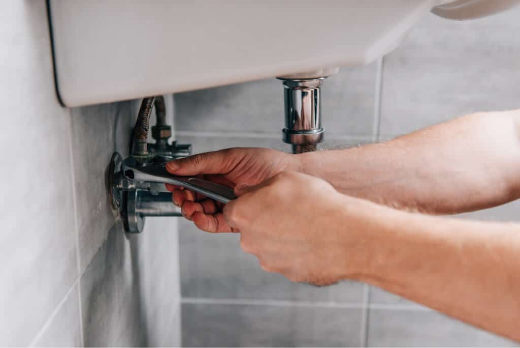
1. What is the depth value of the metal tool at (x=175, y=180)?
A) 22.8 cm B) 91.2 cm C) 182.2 cm D) 45.6 cm
B)
2. Along the viewing direction, how far away is the spot at pixel (x=31, y=232)?
A) 21.2 cm B) 40.3 cm C) 11.2 cm D) 76.6 cm
D)
3. The metal tool at (x=175, y=180) to the spot at pixel (x=489, y=64), how far?
A) 31.4 cm B) 64.4 cm
B)
4. Checking: how far is the spot at pixel (x=454, y=68) from my camera right now?
A) 267.0 cm B) 133.1 cm
B)
